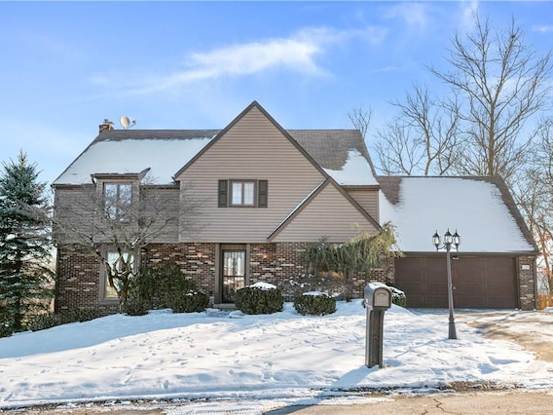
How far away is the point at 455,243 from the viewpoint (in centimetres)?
1315

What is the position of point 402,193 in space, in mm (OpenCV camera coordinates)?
(5752, -645, 23345)

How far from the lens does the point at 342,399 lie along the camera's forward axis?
23.8ft

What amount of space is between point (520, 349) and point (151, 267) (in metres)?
13.3

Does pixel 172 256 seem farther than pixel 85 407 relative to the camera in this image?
Yes

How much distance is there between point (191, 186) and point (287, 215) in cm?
389

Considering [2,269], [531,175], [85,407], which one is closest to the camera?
[85,407]

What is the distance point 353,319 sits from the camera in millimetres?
14147

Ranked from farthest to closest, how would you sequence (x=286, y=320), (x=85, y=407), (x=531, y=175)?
(x=531, y=175) → (x=286, y=320) → (x=85, y=407)

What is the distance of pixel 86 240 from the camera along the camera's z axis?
17585 mm

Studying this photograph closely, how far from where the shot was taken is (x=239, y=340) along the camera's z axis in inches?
456

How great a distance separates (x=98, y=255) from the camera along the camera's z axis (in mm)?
17731

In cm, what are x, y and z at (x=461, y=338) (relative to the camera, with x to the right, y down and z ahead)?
(426, 301, 1178)

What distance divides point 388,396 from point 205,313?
10096 mm

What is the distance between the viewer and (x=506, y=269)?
20.4 m

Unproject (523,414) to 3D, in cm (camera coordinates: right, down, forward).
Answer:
(305, 256, 635)

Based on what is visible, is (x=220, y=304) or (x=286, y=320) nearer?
(x=286, y=320)

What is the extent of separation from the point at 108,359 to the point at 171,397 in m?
2.99

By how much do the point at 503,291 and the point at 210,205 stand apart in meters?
12.1

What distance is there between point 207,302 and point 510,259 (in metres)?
12.0

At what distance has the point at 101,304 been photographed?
64.9ft

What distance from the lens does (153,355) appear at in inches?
402
